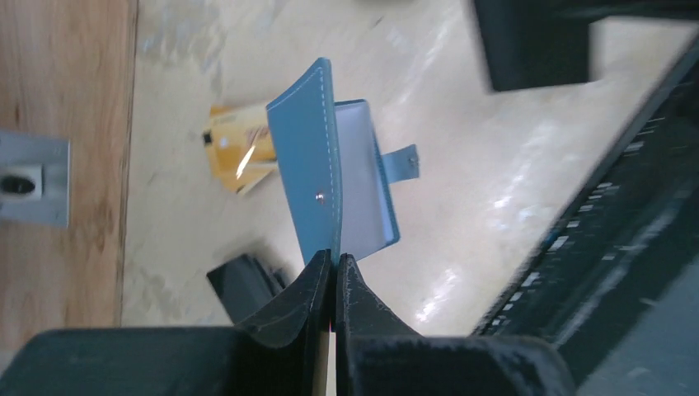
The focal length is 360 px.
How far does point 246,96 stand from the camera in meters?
0.368

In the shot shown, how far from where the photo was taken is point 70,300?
1.354 ft

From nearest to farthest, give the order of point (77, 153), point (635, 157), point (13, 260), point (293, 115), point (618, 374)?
point (293, 115), point (635, 157), point (618, 374), point (77, 153), point (13, 260)

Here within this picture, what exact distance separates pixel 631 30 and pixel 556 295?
0.850 feet

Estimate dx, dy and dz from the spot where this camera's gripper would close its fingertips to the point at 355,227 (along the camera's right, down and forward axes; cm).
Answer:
(0.8, -0.9, 6.1)

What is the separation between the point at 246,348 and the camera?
1.52 inches

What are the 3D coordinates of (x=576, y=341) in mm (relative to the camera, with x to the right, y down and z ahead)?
(227, 143, 359)

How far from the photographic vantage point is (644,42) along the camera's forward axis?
321 millimetres

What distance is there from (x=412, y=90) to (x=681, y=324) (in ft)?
1.146

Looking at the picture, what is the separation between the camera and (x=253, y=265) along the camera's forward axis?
14.32 inches

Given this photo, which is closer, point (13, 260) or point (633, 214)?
point (633, 214)

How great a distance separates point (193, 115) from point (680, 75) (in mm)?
473

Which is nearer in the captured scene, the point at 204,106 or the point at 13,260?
the point at 204,106

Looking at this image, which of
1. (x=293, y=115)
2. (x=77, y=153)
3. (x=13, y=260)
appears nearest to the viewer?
(x=293, y=115)

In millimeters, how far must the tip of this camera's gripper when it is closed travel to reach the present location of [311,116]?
59

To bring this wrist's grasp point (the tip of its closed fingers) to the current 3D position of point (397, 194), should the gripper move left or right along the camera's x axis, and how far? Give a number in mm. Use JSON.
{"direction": "right", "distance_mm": 52}

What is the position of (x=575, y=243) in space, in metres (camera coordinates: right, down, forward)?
(0.219, 0.042, 0.349)

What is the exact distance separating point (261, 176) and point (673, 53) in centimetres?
39.9

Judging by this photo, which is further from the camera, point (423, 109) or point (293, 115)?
point (423, 109)

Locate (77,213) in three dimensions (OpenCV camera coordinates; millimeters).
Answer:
(-313, 14, 395)

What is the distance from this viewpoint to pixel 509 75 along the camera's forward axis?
0.178 metres

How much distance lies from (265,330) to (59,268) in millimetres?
473

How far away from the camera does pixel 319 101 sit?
0.127m

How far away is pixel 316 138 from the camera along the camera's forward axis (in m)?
0.130

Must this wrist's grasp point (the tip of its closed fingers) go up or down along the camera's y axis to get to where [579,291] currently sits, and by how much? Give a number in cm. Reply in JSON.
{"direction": "down", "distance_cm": 6.7}

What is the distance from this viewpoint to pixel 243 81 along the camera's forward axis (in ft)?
1.202

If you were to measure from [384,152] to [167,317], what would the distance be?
1.047 ft
